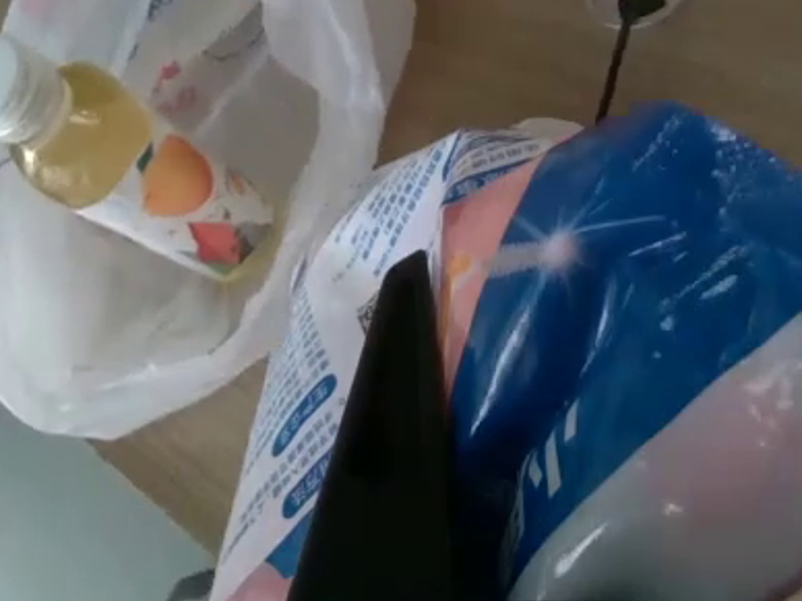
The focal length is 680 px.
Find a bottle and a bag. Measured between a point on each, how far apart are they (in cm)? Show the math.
Bottle: pixel (100, 153), depth ≈ 29.7 cm
Bag: pixel (257, 36), depth ≈ 43.1 cm
Offset across the image ≈ 11.6 cm
Depth offset = 43.1 - 29.7 = 13.4 cm
Total distance = √(offset across the image² + depth offset²) = √(11.6² + 13.4²) = 17.7 cm
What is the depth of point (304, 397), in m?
0.128
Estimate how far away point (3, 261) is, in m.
0.381
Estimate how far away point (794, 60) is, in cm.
32.6
